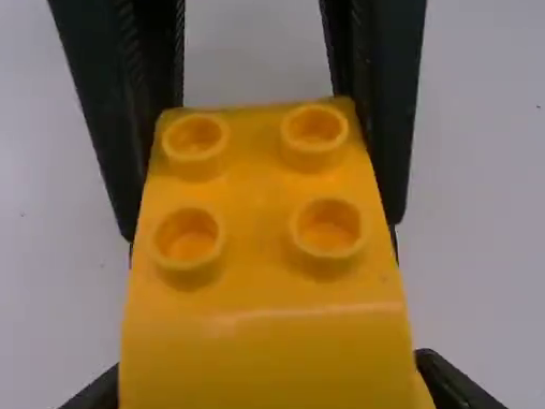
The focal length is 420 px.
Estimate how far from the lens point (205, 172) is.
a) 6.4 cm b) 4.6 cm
a

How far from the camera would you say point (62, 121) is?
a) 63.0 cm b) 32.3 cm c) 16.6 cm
c

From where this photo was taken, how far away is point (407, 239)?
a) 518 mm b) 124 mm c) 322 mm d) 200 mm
b

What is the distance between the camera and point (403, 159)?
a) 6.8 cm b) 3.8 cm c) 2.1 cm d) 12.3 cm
a

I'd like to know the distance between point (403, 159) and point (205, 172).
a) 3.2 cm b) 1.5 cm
a

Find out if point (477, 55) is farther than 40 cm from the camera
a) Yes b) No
b

